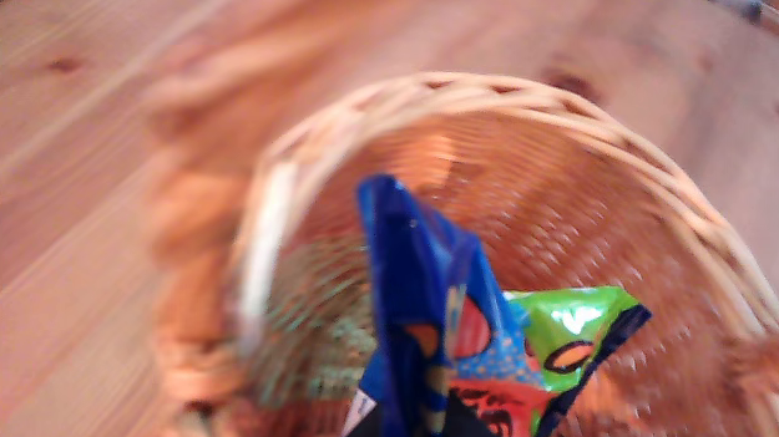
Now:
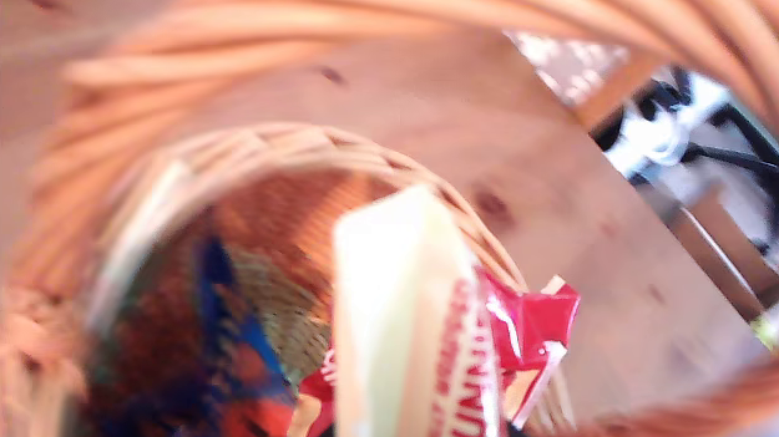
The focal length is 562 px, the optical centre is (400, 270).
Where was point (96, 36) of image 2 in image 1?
[124, 78]
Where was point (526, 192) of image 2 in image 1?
[602, 57]
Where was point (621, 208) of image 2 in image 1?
[712, 33]
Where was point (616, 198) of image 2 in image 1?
[704, 25]
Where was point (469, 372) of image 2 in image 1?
moved
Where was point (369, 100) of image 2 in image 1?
[402, 28]
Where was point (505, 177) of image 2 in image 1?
[573, 51]
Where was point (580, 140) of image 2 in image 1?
out of view
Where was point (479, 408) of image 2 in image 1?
moved
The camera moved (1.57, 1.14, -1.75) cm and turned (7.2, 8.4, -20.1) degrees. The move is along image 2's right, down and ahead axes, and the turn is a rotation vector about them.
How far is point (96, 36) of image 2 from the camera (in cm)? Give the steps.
Match in image 1: (124, 78)
Lens distortion: small
Corrected for the turn = (124, 78) rotated by (-7.2, -8.4, 20.1) degrees = (107, 43)
Shift in x = 107 - 96 = 11 px
Pixels from centre = 107 - 400 = -293 px
Depth = (focal length * move right - pixels from centre * move ahead) / shift = (562 * 1.57 - (-293) * (-1.75)) / 11 = (882.34 - 512.75) / 11 = 369.59 / 11 = 33.6 cm
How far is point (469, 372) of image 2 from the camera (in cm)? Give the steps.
Match in image 1: it moved, so can't triangulate
Estimated depth: about 6.8 cm
